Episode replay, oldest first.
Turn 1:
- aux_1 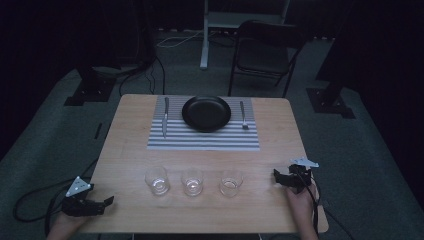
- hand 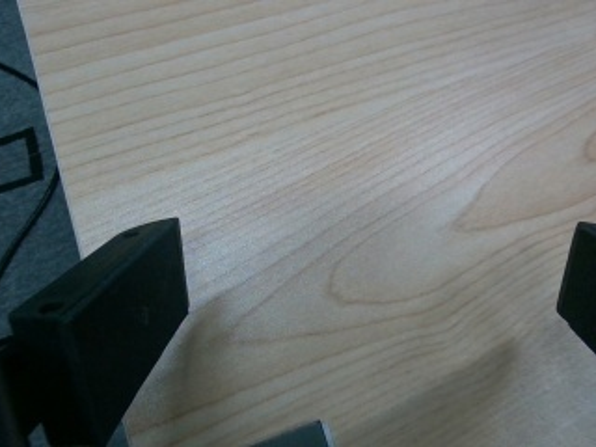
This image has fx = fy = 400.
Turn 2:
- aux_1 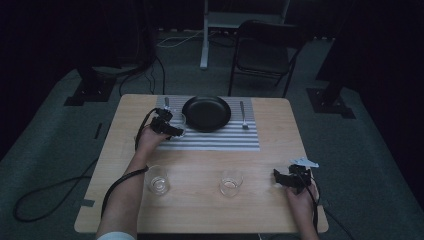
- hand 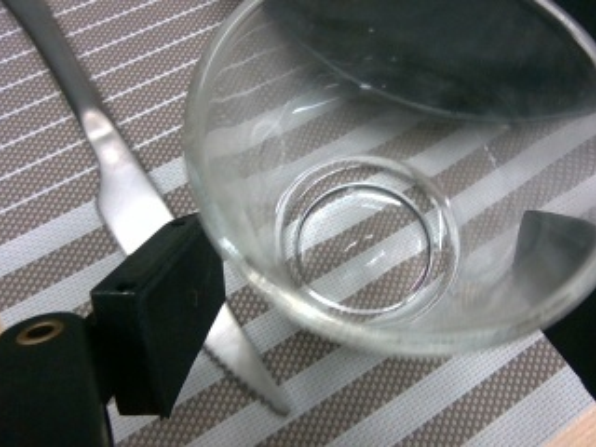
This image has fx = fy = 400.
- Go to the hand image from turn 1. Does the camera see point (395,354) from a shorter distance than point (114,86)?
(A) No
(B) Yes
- B
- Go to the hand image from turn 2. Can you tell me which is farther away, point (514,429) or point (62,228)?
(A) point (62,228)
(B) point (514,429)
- A
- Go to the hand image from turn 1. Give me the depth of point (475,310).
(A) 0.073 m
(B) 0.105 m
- B
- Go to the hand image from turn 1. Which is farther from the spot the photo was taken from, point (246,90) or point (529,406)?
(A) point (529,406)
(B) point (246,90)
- B
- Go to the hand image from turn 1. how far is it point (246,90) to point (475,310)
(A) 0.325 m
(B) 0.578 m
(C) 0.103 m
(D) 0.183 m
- C
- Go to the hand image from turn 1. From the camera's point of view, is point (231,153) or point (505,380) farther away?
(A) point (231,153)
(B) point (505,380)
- A
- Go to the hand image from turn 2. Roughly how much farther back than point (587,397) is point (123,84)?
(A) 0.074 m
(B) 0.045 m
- B
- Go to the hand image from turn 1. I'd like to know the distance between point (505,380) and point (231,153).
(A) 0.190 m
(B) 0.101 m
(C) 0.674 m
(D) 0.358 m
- B
